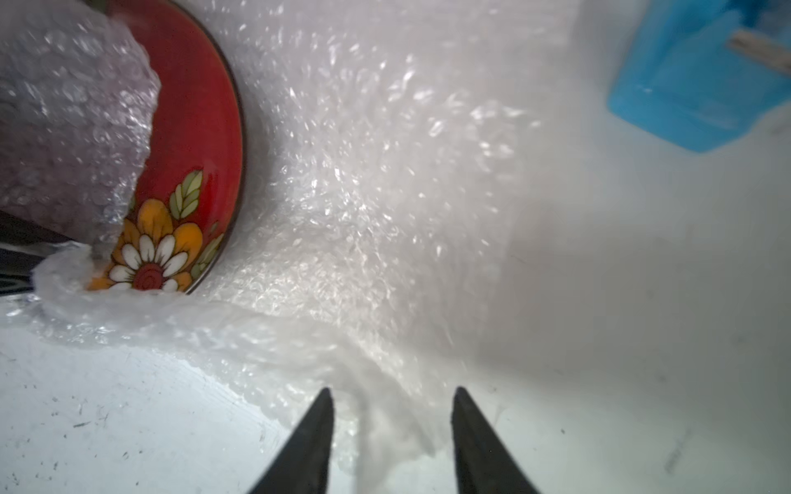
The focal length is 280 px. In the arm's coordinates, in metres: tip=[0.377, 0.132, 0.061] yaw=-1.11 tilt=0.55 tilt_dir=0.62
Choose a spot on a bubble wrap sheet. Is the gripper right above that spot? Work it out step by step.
Bubble wrap sheet: pixel (105, 114)
Spot straight below the gripper: (403, 358)
Error right in the image: about -0.157 m
Error up in the image: about 0.117 m
Image right, in the arm's axes = (cos(yaw), sin(yaw)) = (cos(-1.11), sin(-1.11)) = (0.445, -0.896)
Image up, in the arm's axes = (-sin(yaw), cos(yaw)) = (0.896, 0.445)
Move = error right * image right + error up * image up = -0.157 * (0.445, -0.896) + 0.117 * (0.896, 0.445) = (0.035, 0.193) m
New position = tip + move = (0.377, 0.132) + (0.035, 0.193) = (0.412, 0.325) m
Length of the move = sqrt(0.035^2 + 0.193^2) = 0.196 m
Lined up (within 0.02 m)? 0.196 >= 0.02, so no
